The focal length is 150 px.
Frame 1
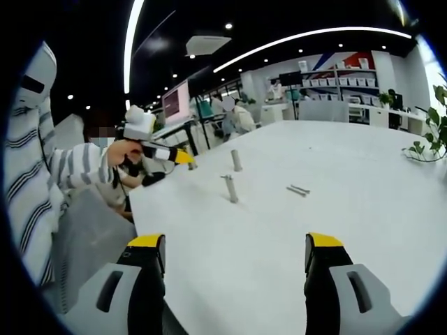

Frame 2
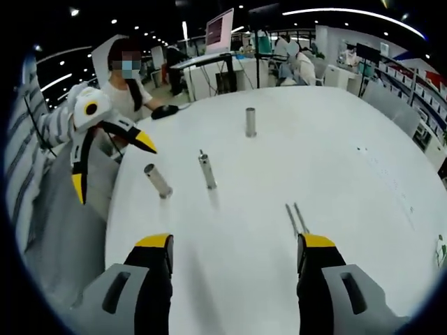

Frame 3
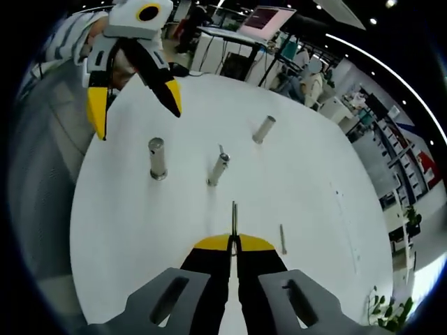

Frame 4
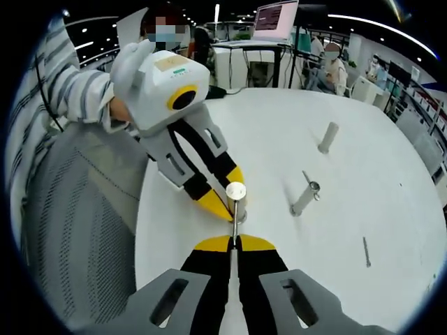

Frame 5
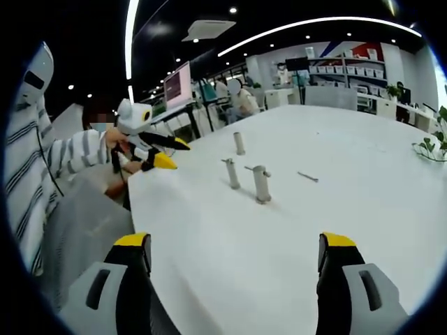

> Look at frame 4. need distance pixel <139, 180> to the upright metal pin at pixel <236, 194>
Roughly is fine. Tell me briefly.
Looks like 20 cm.
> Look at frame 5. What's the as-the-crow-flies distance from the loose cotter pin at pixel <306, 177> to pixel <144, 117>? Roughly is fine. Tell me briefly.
Estimated: 37 cm.
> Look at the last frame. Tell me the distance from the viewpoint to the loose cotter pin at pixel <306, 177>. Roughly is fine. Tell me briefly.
Around 27 cm.
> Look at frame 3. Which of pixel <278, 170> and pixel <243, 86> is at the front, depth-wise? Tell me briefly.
Closer: pixel <278, 170>
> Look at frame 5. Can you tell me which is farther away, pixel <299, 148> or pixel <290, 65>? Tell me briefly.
Farther: pixel <290, 65>
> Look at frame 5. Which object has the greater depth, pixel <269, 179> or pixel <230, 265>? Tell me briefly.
Pixel <269, 179> is the farther one.
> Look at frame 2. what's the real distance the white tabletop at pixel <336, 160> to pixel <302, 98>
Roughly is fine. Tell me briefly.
I'd say 36 cm.
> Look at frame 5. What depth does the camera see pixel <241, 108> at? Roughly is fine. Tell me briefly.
It's about 219 cm away.
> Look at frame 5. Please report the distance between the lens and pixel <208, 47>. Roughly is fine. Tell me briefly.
I'd estimate 344 cm.
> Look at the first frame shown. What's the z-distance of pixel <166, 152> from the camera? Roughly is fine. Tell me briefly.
About 30 cm from the camera.
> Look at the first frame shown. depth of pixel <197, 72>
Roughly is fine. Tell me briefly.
Maybe 169 cm.
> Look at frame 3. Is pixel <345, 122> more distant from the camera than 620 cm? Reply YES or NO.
NO.
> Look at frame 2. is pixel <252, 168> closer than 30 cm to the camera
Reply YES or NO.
YES.
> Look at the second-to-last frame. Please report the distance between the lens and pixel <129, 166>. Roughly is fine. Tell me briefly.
22 cm or so.
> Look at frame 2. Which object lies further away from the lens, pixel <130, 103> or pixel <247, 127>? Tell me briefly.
Pixel <130, 103> sits farther back.
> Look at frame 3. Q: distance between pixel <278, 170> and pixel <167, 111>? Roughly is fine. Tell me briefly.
The distance is about 26 cm.
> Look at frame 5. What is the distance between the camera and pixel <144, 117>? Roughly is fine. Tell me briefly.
Maybe 27 cm.
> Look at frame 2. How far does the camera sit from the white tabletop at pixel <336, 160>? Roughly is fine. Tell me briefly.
It's about 25 cm away.
